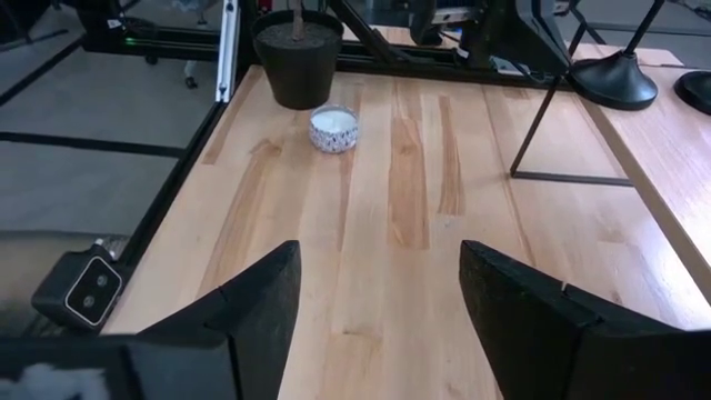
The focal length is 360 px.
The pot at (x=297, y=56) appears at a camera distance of 43.6 cm.
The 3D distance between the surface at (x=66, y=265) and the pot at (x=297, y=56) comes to 31.4 cm.
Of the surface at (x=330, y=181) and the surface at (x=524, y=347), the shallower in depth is the surface at (x=524, y=347).
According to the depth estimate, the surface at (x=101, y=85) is 200.5 cm from the camera.
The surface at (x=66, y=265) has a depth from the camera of 27.1 cm.
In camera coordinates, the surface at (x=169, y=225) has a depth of 36.7 cm.
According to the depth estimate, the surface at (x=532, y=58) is 30.6 cm from the camera.
